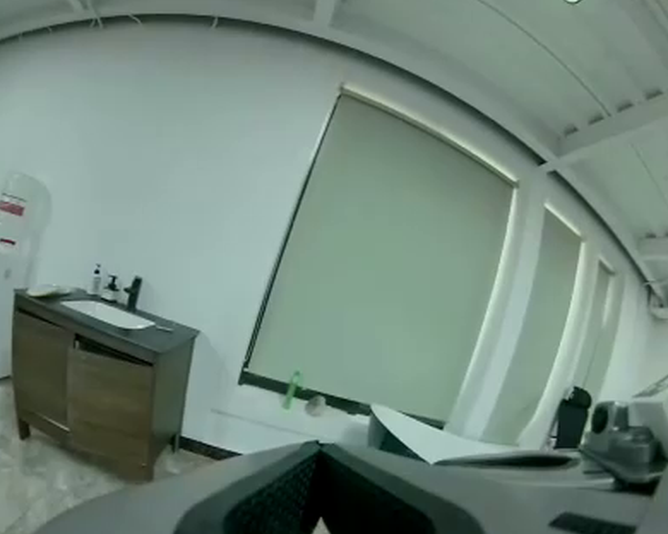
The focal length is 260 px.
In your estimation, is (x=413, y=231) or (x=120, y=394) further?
(x=413, y=231)

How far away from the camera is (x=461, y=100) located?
66.21 inches

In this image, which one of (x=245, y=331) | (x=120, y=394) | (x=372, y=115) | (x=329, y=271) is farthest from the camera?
(x=372, y=115)

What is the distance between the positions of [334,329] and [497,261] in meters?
1.365

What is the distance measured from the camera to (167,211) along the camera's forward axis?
1299 mm

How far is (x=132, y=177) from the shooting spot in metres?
1.280

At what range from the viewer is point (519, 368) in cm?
177.2

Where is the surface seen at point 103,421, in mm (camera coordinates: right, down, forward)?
(-937, 587, 694)

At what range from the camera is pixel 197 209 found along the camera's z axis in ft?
4.374

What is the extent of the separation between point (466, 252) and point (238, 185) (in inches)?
61.70

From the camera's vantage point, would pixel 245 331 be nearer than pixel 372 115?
Yes

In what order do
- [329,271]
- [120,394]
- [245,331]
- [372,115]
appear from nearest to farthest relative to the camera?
[120,394] → [245,331] → [329,271] → [372,115]

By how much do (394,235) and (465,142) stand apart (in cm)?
95.5

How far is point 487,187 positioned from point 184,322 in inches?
90.56

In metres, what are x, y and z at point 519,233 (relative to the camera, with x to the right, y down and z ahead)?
(1.421, -0.302, 1.802)

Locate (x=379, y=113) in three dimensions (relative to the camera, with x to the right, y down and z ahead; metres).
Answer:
(0.325, -1.099, 1.768)

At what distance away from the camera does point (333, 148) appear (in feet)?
5.508

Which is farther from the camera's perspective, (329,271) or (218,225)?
(329,271)

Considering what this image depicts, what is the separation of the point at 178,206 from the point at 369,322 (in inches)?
52.16

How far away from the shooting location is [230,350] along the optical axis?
1289mm

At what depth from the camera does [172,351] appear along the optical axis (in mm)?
923

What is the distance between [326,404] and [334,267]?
2.920ft

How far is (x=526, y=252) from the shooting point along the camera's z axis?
5.738 ft
